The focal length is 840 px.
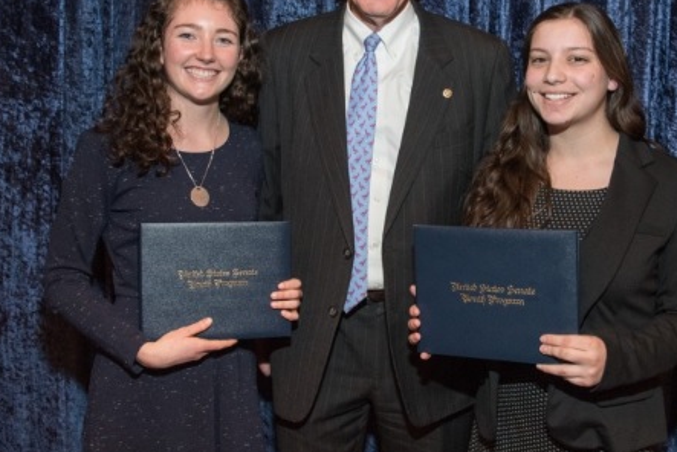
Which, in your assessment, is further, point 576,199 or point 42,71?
point 42,71

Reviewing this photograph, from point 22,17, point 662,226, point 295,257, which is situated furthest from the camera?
point 22,17

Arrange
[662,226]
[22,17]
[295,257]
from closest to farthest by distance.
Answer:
[662,226], [295,257], [22,17]

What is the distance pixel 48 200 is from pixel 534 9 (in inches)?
58.7

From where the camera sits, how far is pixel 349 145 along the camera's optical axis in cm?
183

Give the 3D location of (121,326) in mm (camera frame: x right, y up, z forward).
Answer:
(-421, -193, 1683)

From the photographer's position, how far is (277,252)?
5.40 ft

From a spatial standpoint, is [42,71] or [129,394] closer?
[129,394]

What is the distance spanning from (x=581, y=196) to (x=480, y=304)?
0.32 meters

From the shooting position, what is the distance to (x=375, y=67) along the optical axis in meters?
1.84

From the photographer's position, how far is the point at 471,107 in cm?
185

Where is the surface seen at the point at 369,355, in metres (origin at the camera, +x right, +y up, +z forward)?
(0.07, -0.29, 1.88)

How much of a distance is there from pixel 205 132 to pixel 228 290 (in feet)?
1.21

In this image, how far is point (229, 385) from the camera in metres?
1.78

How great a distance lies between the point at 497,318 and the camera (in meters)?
1.53

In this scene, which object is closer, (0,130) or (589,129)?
(589,129)

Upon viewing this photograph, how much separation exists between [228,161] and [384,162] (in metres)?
0.34

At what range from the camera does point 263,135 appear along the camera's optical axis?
1.91 meters

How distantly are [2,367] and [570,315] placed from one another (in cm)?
180

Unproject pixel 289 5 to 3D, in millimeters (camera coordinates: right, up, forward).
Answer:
(-138, 625, 2345)

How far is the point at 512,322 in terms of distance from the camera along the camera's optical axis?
1.52m

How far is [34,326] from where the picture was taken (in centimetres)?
255

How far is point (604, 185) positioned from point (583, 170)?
0.06m
